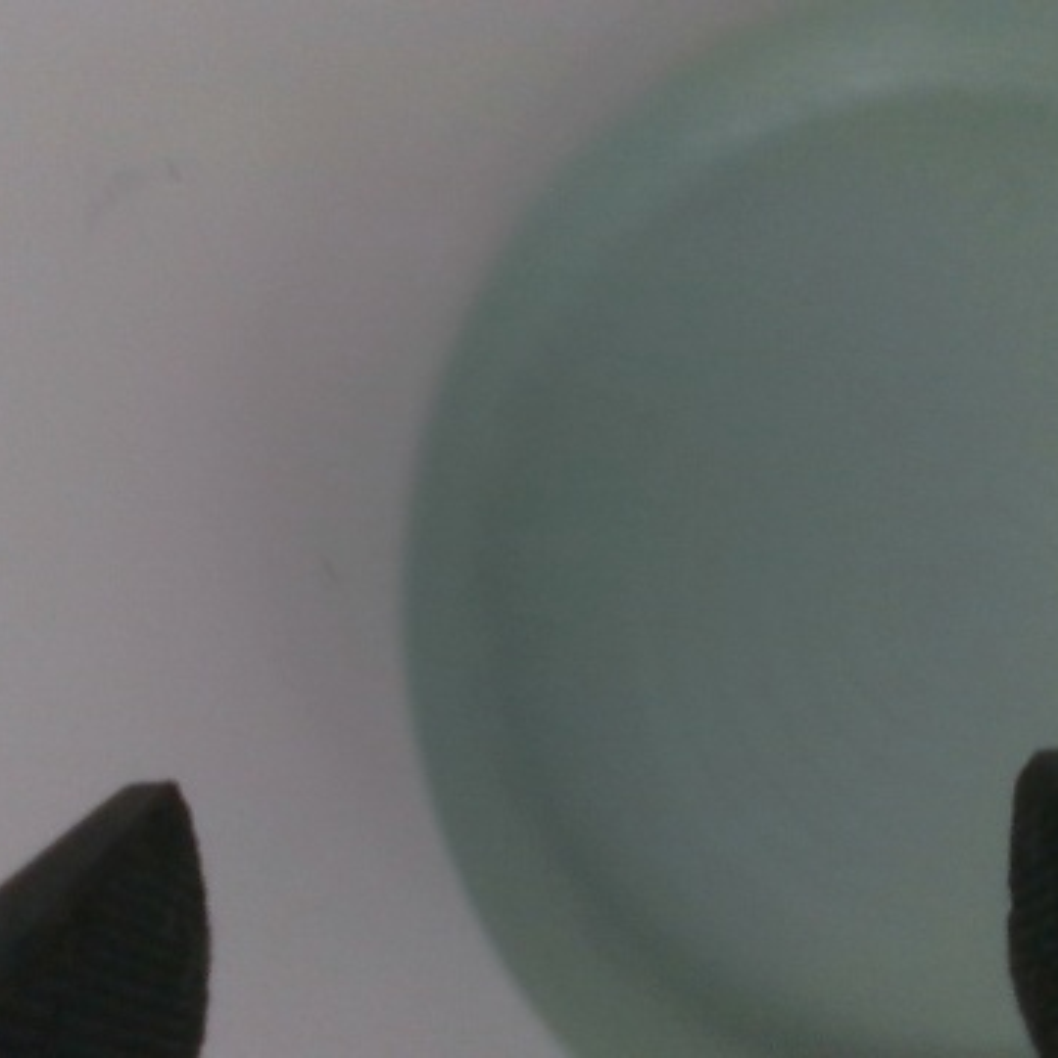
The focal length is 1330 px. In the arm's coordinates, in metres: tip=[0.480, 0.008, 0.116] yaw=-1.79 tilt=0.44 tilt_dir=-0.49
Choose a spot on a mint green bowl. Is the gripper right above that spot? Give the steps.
Mint green bowl: at (968, 456)
Spot straight below the gripper: (541, 744)
Gap right in the image ≈ 0.070 m
Gap up in the image ≈ 0.042 m
Image right, in the arm's axes = (cos(yaw), sin(yaw)) = (cos(-1.79), sin(-1.79)) = (-0.217, -0.976)
Image up, in the arm's axes = (-sin(yaw), cos(yaw)) = (0.976, -0.217)
Move = gap right * image right + gap up * image up = 0.070 * (-0.217, -0.976) + 0.042 * (0.976, -0.217) = (0.026, -0.077) m
Target = tip + move = (0.480, 0.008) + (0.026, -0.077) = (0.506, -0.069) m
Length of the move = sqrt(0.026^2 + (-0.077)^2) = 0.081 m
Lined up (within 0.02 m)? 0.081 >= 0.02, so no
